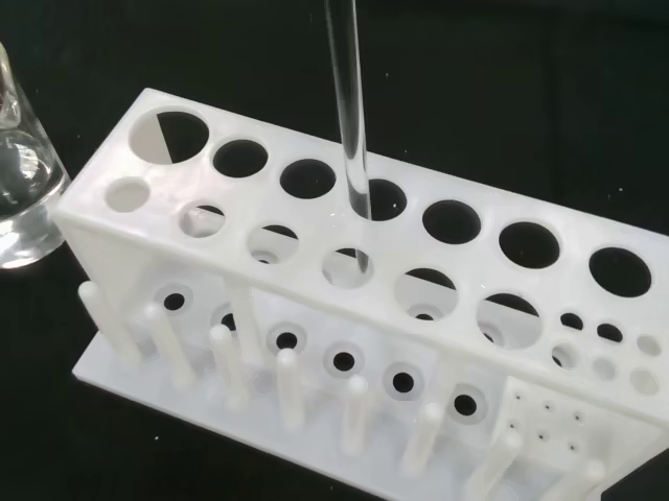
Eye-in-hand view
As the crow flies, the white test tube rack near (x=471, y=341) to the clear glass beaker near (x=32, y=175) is 212 mm.
